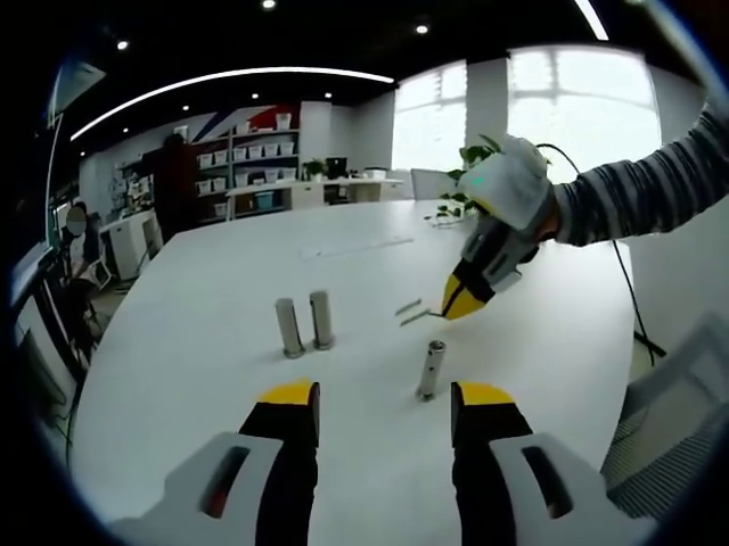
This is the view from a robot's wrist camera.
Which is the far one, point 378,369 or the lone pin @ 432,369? point 378,369
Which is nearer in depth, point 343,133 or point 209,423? point 209,423
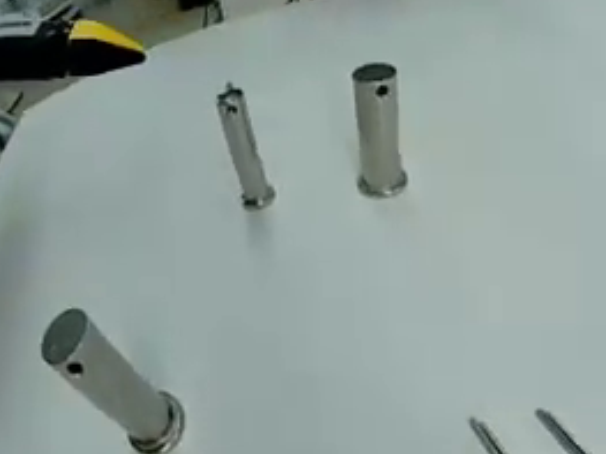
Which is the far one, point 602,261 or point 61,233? point 61,233
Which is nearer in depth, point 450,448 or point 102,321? point 450,448
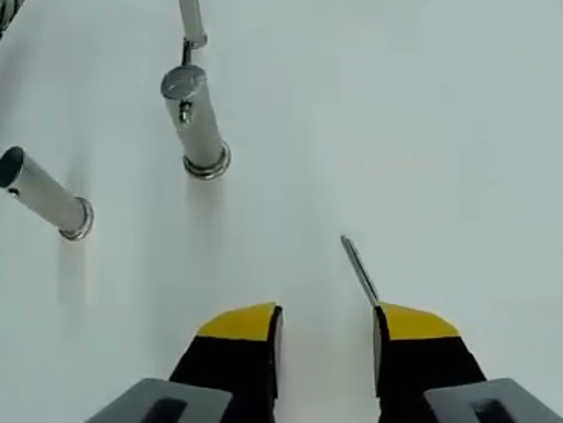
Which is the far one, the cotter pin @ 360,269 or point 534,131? point 534,131
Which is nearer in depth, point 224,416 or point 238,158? point 224,416
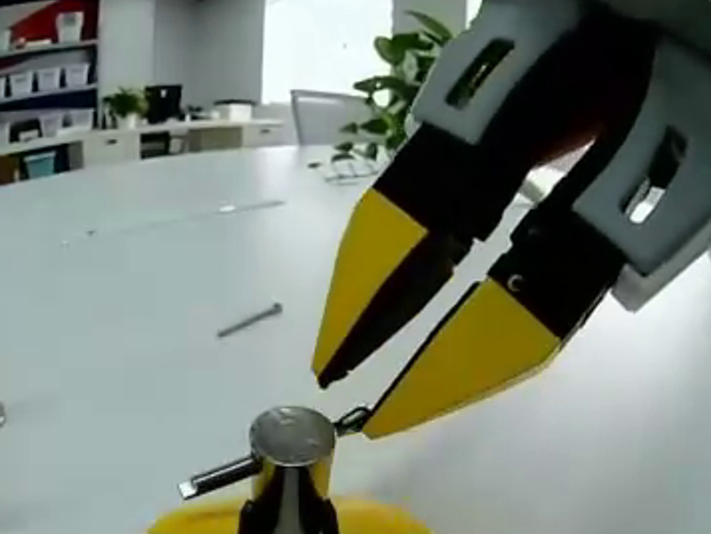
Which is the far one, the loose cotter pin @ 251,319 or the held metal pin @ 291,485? the loose cotter pin
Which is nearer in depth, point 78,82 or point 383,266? point 383,266
